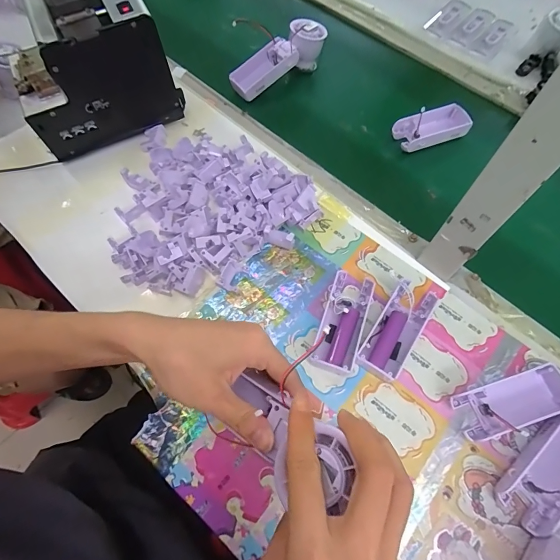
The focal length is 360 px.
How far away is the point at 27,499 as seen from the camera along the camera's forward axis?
0.939 ft

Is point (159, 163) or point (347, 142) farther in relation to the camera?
point (347, 142)

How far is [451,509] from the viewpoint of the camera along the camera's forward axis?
0.326 m

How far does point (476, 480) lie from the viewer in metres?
0.335

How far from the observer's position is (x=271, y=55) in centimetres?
55.3

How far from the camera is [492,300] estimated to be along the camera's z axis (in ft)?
1.360

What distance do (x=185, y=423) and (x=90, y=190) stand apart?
33.0cm

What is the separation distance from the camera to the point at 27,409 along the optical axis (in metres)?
0.960

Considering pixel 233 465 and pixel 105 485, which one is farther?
pixel 105 485

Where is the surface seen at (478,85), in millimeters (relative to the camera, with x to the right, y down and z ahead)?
(322, -315, 580)

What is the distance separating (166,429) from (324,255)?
0.836 feet

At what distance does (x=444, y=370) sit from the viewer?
37.5 cm

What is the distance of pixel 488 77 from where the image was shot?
0.577 m

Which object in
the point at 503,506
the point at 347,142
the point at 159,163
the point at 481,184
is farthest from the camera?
the point at 347,142

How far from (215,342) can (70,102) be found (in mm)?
377

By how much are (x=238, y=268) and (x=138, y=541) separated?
1.084 feet

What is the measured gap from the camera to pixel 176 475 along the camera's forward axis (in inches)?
13.63

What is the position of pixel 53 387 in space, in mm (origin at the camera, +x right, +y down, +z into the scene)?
(-389, 184, 613)

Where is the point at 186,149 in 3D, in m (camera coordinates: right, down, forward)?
(-0.124, -0.174, 0.476)

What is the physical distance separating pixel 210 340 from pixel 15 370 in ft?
0.544

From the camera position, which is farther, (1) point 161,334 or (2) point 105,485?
(2) point 105,485

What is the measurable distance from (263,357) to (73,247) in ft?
1.108

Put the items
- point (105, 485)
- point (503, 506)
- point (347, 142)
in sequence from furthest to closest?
point (347, 142)
point (105, 485)
point (503, 506)
